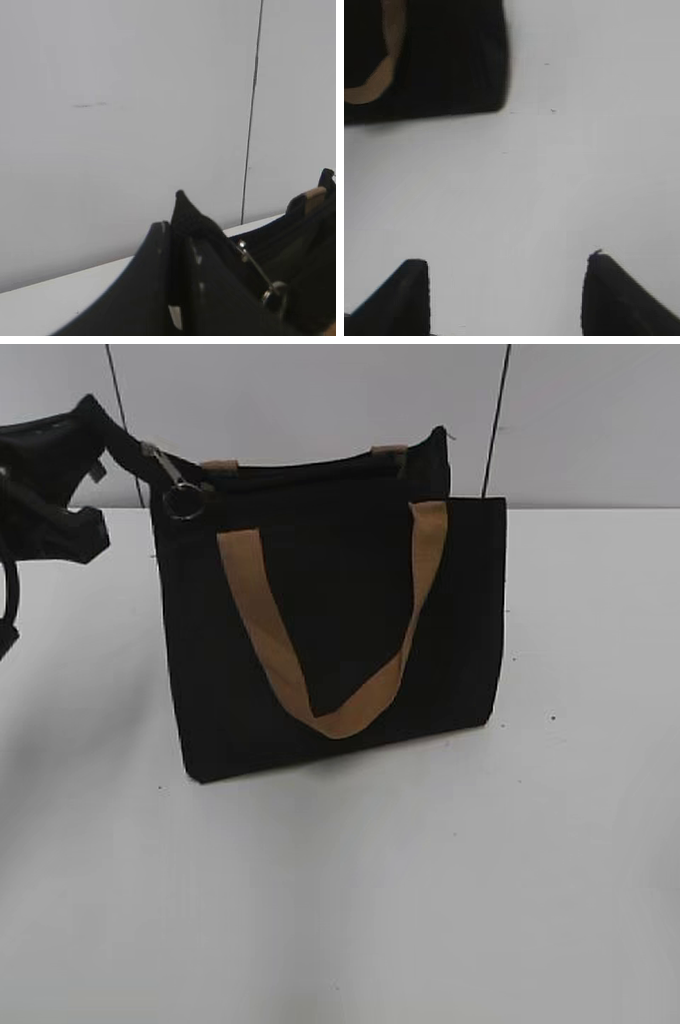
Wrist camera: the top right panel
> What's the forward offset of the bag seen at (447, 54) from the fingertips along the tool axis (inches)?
13.2 inches.
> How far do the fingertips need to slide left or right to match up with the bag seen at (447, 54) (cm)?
4.9 centimetres left.
